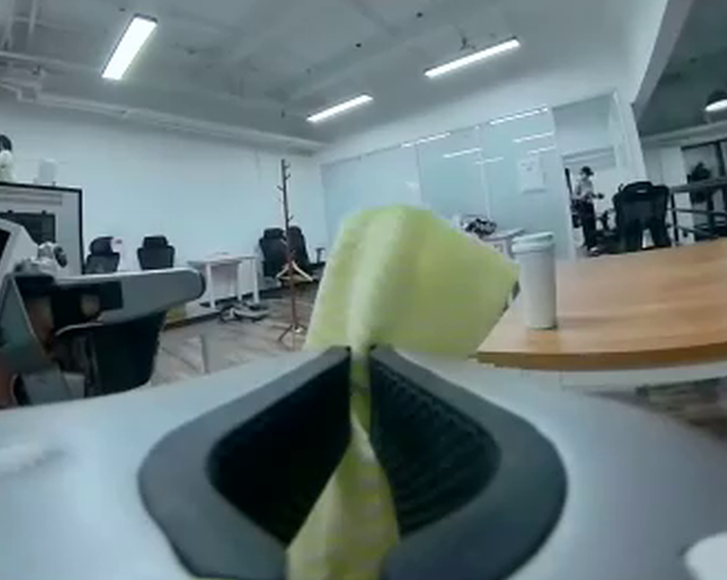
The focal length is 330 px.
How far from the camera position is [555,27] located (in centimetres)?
316.6

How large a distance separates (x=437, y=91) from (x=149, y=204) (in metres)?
4.66

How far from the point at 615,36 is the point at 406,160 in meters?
3.56

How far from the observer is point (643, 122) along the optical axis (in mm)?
4351

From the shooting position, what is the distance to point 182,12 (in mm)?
2599

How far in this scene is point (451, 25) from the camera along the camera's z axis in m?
3.40

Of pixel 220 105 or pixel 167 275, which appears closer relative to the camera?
pixel 167 275

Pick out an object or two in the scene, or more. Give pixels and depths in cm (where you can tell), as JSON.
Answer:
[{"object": "container", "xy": [533, 280], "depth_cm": 64.2}, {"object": "cloth", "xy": [402, 275]}]

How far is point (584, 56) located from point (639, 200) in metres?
2.37

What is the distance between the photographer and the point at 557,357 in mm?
556

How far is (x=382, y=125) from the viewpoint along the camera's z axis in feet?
17.03

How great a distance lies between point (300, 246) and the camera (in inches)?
227.00

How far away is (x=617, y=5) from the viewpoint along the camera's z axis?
2.16m

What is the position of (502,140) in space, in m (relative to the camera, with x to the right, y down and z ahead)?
(1.993, -2.009, 4.165)

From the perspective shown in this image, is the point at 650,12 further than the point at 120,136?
No

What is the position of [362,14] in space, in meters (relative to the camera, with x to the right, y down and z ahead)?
(-0.010, -3.361, 3.185)

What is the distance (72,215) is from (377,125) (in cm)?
517.5

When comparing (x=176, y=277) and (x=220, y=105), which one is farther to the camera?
(x=220, y=105)
